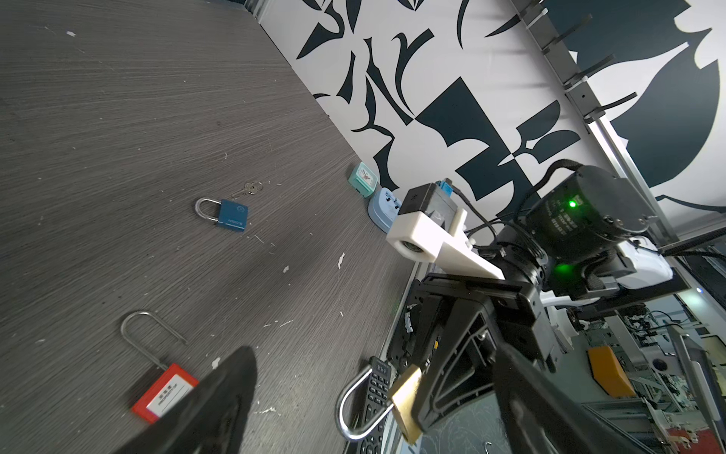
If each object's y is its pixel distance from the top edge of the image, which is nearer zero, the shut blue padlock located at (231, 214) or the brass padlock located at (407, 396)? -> the shut blue padlock
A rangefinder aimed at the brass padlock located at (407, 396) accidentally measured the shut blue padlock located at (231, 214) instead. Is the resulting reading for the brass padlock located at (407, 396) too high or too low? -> too high
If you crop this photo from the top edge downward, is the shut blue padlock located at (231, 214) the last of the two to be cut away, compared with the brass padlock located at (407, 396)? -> no
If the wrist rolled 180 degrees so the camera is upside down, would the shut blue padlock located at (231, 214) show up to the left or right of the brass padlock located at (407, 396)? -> right
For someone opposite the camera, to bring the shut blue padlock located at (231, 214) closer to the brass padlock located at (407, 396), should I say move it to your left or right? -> left
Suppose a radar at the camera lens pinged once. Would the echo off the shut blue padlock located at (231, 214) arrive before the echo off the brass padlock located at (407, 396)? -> no
